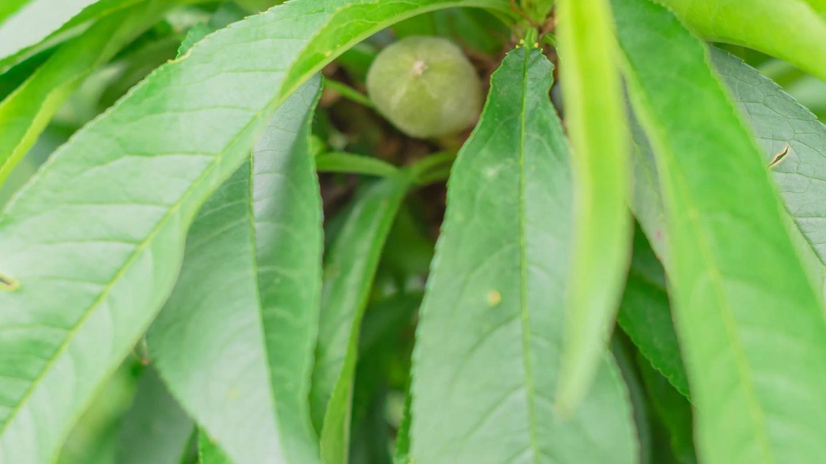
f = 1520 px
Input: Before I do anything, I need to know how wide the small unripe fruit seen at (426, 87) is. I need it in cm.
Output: 2.5 centimeters
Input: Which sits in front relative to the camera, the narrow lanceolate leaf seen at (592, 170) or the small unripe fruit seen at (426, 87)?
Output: The narrow lanceolate leaf
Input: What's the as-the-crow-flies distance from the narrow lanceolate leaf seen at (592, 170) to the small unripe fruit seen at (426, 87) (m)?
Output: 0.117 meters
